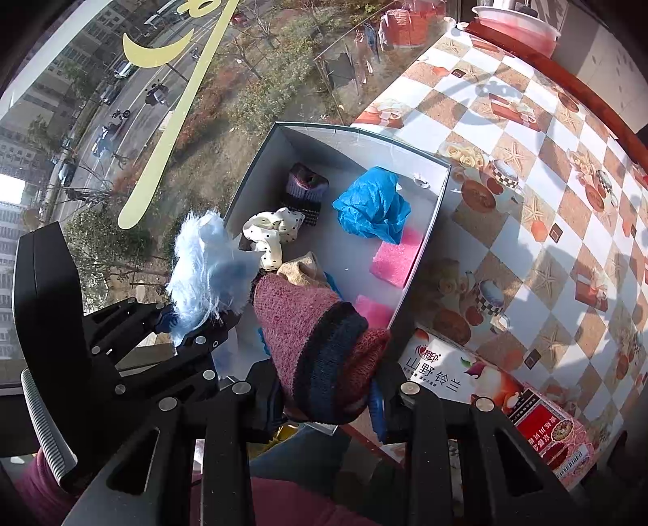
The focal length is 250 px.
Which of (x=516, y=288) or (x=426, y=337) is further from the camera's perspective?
(x=516, y=288)

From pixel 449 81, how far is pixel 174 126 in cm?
42.3

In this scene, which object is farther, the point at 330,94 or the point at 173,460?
the point at 330,94

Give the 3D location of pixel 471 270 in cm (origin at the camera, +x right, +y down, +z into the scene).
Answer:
(17.9, -0.8, 27.4)

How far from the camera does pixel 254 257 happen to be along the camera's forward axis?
0.157m

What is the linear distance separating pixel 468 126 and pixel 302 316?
37.7cm

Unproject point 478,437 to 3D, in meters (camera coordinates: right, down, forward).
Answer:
(0.044, 0.046, 0.051)

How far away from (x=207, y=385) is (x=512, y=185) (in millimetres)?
398

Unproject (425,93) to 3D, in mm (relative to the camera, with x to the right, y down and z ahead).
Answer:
(158, -295, 298)

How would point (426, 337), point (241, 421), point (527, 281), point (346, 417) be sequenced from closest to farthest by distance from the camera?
point (241, 421), point (346, 417), point (426, 337), point (527, 281)

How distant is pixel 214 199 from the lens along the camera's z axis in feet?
3.571

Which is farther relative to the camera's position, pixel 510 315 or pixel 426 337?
pixel 510 315

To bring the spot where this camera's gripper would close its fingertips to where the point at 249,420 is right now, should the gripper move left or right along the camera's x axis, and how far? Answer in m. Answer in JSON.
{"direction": "left", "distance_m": 0.026}

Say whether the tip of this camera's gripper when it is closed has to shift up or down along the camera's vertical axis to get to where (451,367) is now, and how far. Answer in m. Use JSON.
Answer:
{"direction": "down", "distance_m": 0.053}

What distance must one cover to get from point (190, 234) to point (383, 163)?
0.740ft

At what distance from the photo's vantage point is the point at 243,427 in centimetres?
6.4

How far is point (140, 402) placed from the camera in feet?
0.303

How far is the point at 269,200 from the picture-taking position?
0.314 metres

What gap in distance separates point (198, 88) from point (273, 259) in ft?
0.793

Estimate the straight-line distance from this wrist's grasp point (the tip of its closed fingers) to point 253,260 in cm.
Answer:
7.2

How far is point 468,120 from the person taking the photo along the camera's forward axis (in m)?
0.280

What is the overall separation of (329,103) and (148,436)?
132.3cm

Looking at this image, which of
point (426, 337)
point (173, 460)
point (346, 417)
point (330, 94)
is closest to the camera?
point (173, 460)

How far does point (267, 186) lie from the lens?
0.296 meters

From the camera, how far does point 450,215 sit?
0.936 feet

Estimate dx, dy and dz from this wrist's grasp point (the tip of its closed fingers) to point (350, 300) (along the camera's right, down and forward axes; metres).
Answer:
(0.029, -0.007, 0.182)

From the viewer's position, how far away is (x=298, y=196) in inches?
11.33
